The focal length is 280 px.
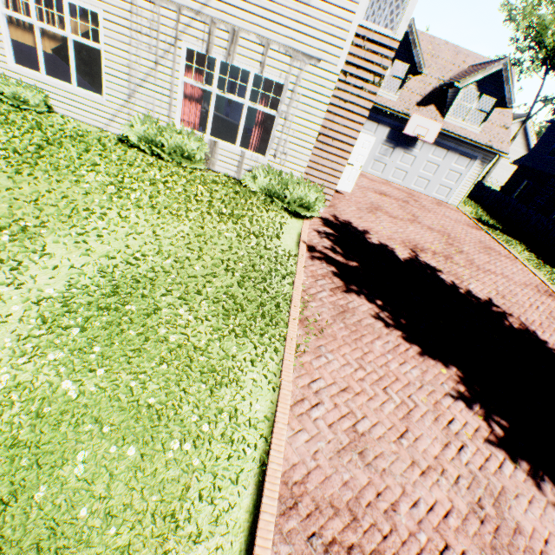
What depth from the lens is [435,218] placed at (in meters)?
13.9

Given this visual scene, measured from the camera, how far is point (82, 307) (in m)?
4.34

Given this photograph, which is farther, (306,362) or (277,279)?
(277,279)

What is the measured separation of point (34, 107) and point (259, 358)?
9.73 metres

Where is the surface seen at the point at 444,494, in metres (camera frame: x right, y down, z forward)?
(2.35, 3.06, 3.91)

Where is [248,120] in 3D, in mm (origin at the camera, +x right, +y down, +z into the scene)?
(-1755, -9509, 16766)

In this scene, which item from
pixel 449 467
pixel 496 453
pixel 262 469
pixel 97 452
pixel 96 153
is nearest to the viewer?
pixel 97 452

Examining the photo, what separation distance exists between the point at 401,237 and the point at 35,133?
11.2 m

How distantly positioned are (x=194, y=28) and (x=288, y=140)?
11.4ft

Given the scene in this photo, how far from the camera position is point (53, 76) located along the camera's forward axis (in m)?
10.4

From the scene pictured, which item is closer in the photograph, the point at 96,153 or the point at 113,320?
the point at 113,320

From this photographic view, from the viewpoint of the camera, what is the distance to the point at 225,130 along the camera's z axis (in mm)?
11305

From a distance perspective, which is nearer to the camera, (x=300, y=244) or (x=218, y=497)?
(x=218, y=497)

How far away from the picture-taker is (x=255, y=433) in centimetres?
382

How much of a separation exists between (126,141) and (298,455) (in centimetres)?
892

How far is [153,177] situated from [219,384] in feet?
18.0

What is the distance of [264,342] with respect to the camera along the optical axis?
4.86 m

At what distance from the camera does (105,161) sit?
6.82m

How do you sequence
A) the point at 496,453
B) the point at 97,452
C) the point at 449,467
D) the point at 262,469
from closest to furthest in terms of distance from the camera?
1. the point at 97,452
2. the point at 262,469
3. the point at 449,467
4. the point at 496,453

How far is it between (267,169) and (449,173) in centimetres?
1383

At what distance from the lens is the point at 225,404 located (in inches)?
155

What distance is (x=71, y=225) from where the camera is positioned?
18.0 feet

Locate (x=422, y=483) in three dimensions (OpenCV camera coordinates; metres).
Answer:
(2.06, 2.92, 3.93)
